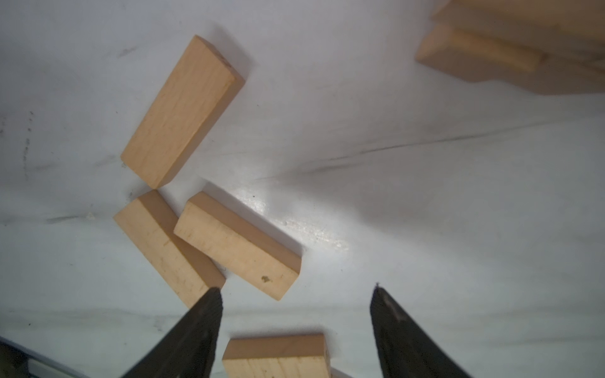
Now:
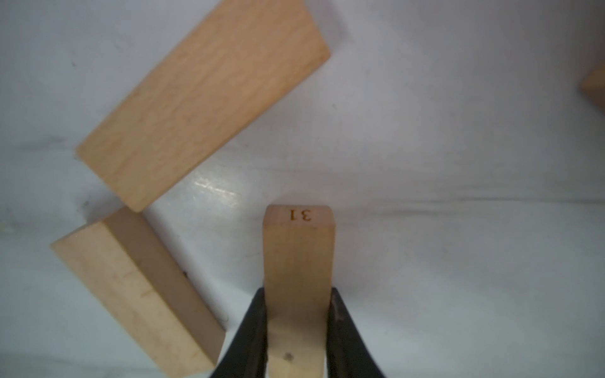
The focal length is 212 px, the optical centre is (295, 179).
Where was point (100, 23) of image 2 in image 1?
[127, 87]
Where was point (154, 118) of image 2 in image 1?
[155, 131]
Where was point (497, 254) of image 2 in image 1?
[405, 192]
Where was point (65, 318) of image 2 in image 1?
[126, 277]
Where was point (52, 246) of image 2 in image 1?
[114, 217]
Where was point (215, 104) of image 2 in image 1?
[183, 117]
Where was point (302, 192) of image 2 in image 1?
[253, 166]
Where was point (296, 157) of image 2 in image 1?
[243, 142]
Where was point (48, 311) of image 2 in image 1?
[116, 273]
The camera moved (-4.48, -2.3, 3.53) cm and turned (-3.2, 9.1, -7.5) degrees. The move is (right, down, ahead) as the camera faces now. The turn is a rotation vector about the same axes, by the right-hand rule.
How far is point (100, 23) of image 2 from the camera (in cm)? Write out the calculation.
In image 1: (127, 87)
Lens distortion: small, but non-square pixels can throw off triangulation
Depth ≈ 6.5 cm
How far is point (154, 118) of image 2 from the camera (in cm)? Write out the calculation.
In image 1: (155, 131)
Lens distortion: small
With the camera's turn undone = (155, 131) rotated by (3.2, -9.1, 7.5) degrees = (107, 88)
Shift in x = 107 − 154 = -47 px
Pixels from centre = 107 − 295 = -188 px
Depth = (focal length × move right − pixels from centre × move ahead) ÷ shift = (212 × (-4.48) − (-188) × 3.53) ÷ (-47) = (-949.76 − (-663.64)) ÷ (-47) = -286.12 ÷ (-47) = 6.1 cm
